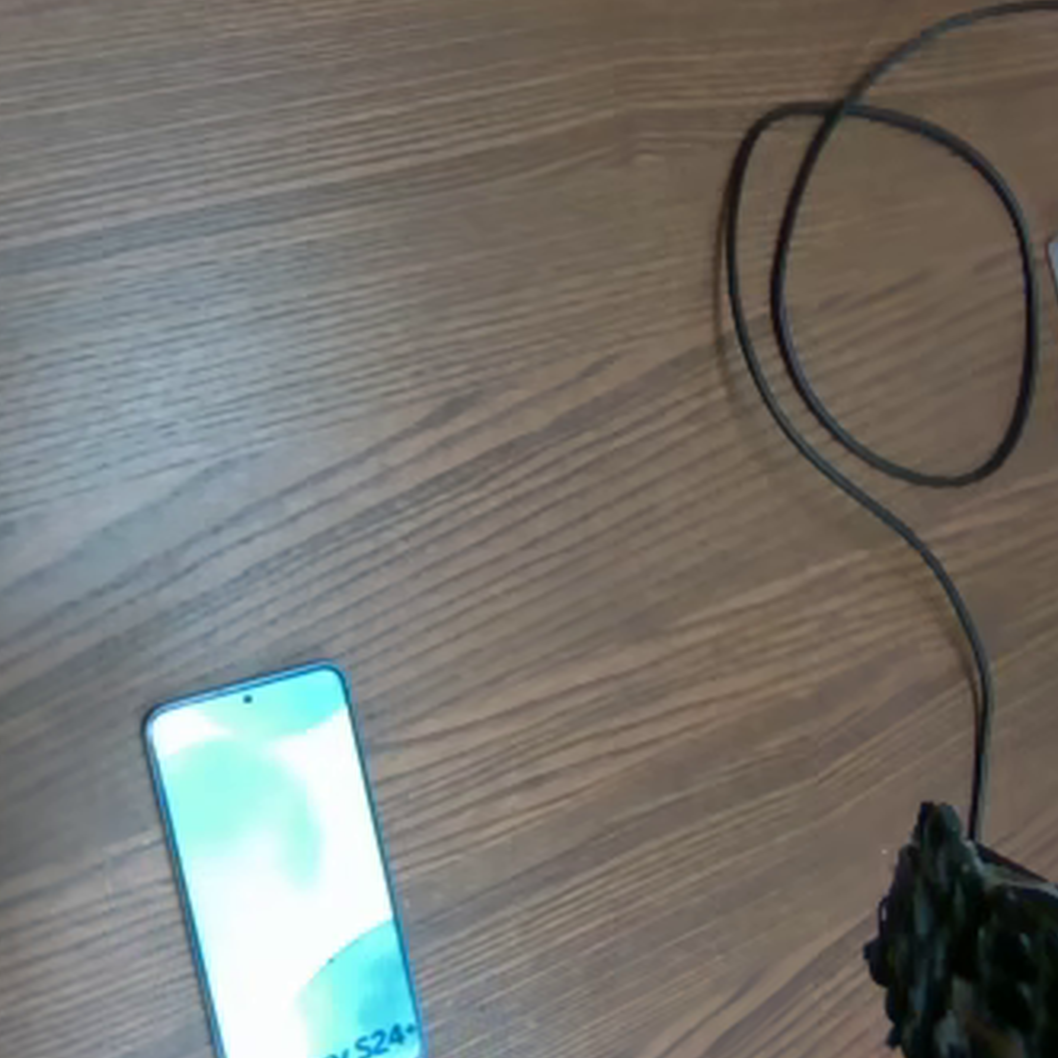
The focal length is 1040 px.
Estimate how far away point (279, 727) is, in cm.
38.1
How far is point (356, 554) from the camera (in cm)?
40.4
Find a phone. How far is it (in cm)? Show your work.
Pixel: (250, 746)
Edge pixels: (187, 909), (383, 865)
Span in pixels = √((383 - 187)² + (909 - 865)²) = 201 px
Physical span ≈ 7.3 cm
Distance = focal length × physical span / span in pixels = 1040 × 7.3 / 201 = 37.8 cm
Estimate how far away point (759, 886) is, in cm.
46.6
